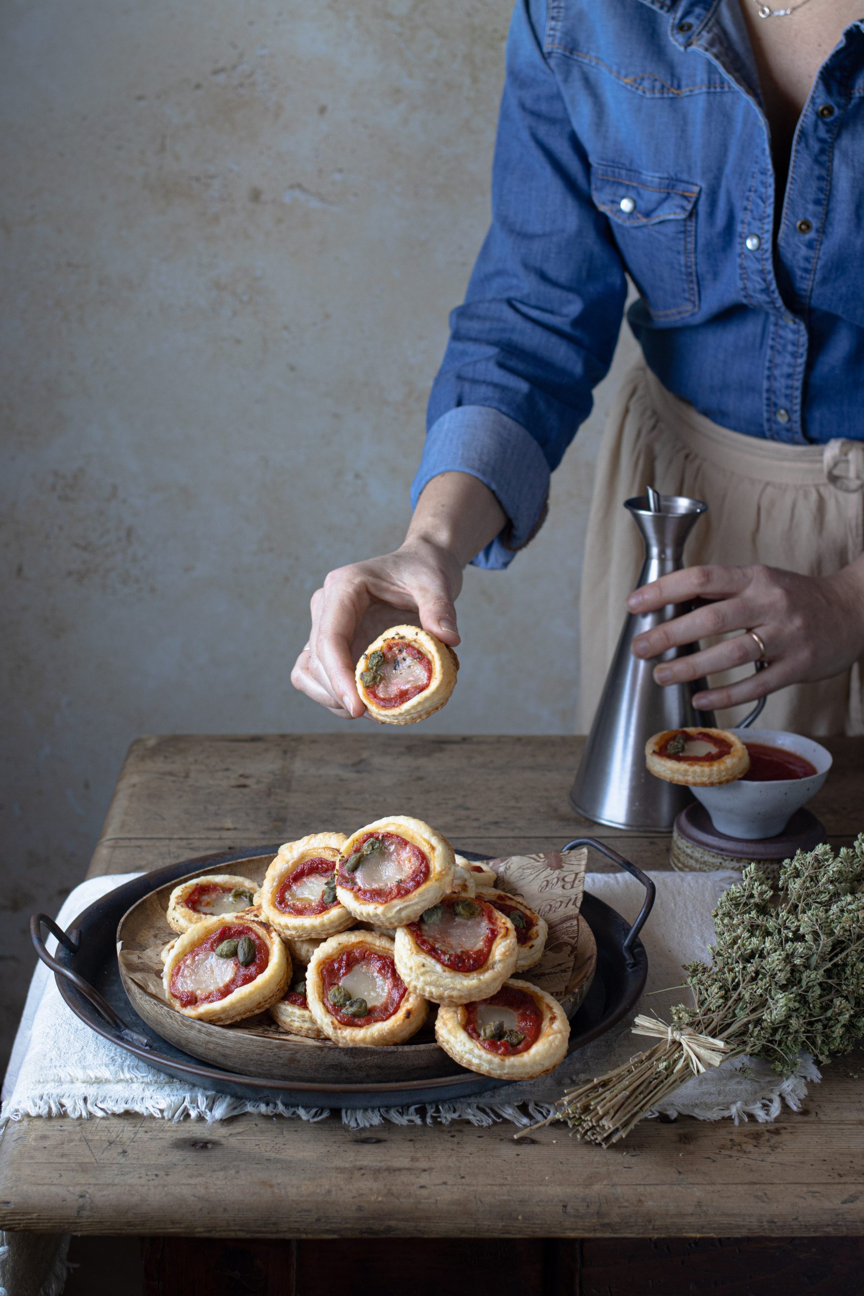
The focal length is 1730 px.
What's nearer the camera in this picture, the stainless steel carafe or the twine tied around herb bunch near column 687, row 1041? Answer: the twine tied around herb bunch
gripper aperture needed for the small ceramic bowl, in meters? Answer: roughly 0.087 m
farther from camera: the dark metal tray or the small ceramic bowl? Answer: the small ceramic bowl
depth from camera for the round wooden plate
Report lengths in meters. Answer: roughly 0.935 m
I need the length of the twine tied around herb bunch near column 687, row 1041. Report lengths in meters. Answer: roughly 0.052 m
